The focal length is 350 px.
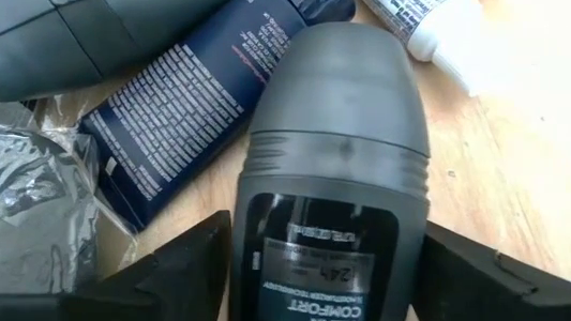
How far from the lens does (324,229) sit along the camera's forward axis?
72 millimetres

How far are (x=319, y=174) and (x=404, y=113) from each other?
0.082 ft

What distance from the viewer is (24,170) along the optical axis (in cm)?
9.7

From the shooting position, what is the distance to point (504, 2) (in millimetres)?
129

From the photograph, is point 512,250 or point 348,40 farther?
point 512,250

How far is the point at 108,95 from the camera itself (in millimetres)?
120

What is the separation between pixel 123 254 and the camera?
106mm

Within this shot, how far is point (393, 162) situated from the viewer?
2.97 inches

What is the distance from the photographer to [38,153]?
10.1 centimetres

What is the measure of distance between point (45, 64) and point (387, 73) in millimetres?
90

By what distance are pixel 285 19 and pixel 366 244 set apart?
67 mm

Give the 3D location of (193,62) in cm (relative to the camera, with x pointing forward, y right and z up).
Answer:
(10.4, -2.8, 3.0)

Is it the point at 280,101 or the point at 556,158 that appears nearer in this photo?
the point at 280,101

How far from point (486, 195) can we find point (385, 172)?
56mm

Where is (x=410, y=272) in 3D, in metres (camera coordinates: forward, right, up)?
(0.081, 0.029, -0.026)

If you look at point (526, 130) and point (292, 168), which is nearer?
point (292, 168)

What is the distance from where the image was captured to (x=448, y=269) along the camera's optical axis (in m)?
0.08

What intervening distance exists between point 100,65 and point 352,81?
7.4 cm

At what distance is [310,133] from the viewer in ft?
0.25

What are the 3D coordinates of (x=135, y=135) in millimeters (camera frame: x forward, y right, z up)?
(109, -48, 8)

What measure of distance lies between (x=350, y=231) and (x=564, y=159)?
0.09 m
